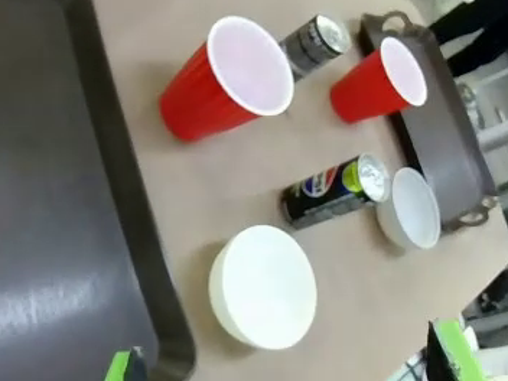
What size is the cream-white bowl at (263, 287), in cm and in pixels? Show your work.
Actual size ≈ 11.3 cm
Edges: (262, 225), (262, 349)
Size in pixels = 349 - 225 = 124 px
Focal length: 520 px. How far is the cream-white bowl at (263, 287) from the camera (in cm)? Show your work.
Distance = focal length * actual size / size in pixels = 520 * 11.3 / 124 = 47.4 cm
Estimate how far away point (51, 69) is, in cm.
43.4
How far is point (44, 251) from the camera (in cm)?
37.3
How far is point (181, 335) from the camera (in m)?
0.41
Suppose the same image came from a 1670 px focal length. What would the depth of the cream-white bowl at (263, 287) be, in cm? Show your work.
Distance = focal length * actual size / size in pixels = 1670 * 11.3 / 124 = 152.2 cm
